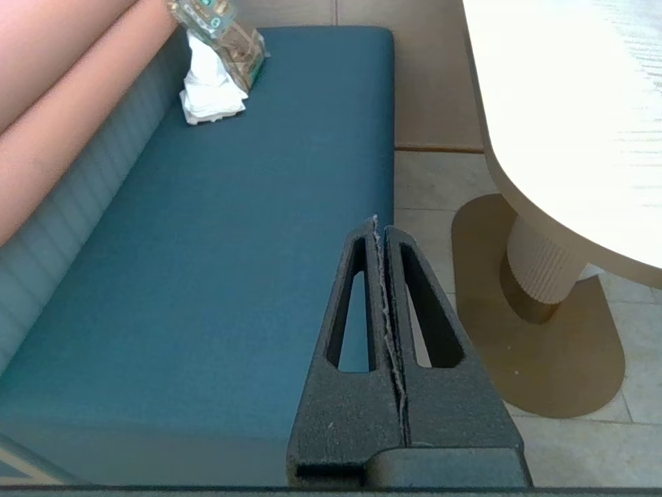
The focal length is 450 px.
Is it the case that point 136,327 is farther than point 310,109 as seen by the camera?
No

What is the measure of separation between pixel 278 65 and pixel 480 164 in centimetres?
80.2

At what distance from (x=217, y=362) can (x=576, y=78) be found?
0.536 meters

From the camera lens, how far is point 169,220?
75.3 cm

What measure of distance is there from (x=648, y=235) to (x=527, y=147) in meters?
0.125

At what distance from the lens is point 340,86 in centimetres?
103.9

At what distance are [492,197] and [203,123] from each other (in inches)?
36.07

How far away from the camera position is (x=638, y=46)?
0.536m

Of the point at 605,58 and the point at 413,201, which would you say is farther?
the point at 413,201

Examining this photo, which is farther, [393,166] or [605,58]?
[393,166]

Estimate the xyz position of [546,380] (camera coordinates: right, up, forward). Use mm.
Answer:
(490, -302, 1009)

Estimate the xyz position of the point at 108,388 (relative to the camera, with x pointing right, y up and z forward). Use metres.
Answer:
(-0.275, -0.174, 0.551)

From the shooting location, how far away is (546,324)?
110.2 cm

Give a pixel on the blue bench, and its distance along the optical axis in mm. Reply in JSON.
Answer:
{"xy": [225, 275], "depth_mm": 668}

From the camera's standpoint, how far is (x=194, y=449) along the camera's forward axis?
548mm

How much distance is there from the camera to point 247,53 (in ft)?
3.463

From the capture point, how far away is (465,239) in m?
1.311

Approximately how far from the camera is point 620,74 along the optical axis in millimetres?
490
